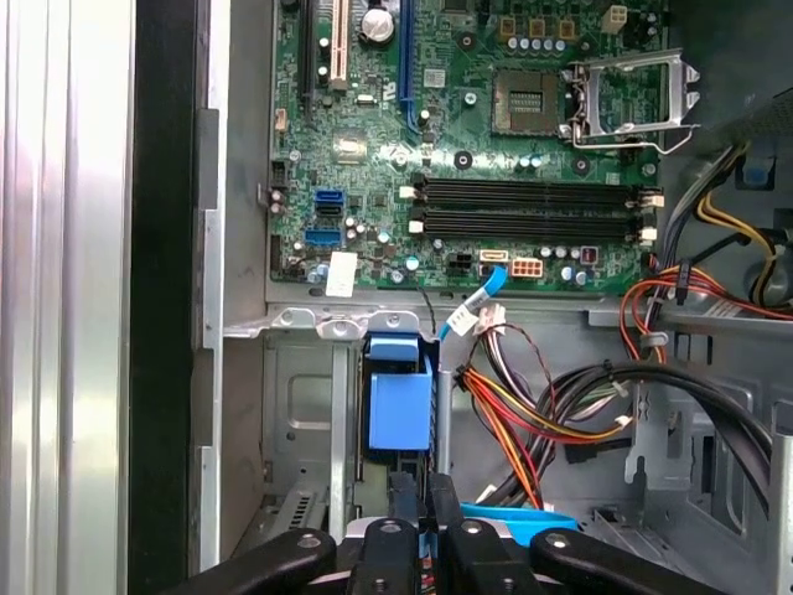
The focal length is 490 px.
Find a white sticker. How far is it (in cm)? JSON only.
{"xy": [340, 285], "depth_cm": 24.7}
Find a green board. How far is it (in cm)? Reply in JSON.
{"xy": [359, 149], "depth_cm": 30.8}
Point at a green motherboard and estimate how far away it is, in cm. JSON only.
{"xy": [423, 149], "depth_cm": 30.9}
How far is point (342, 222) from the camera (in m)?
0.308
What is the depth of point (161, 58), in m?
0.150
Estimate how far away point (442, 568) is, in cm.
11.6
